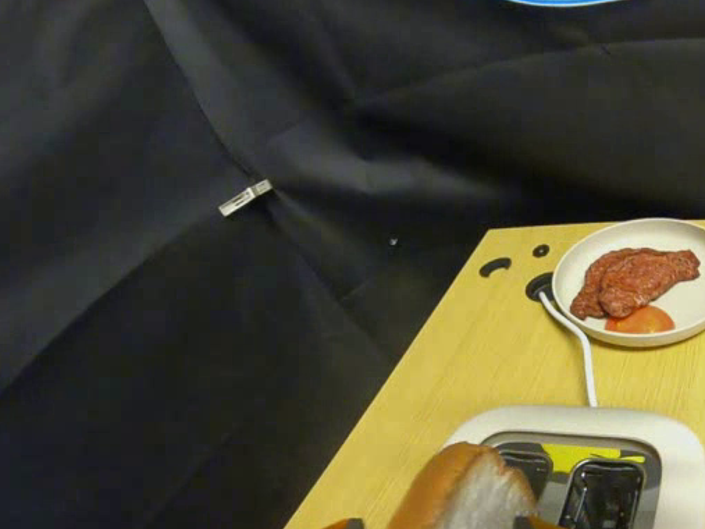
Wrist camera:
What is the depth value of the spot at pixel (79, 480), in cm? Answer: 53.0 cm
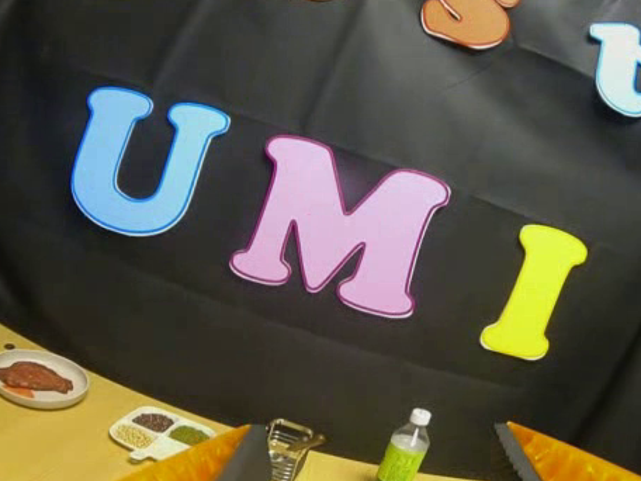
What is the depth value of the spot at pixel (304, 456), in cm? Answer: 67.7 cm
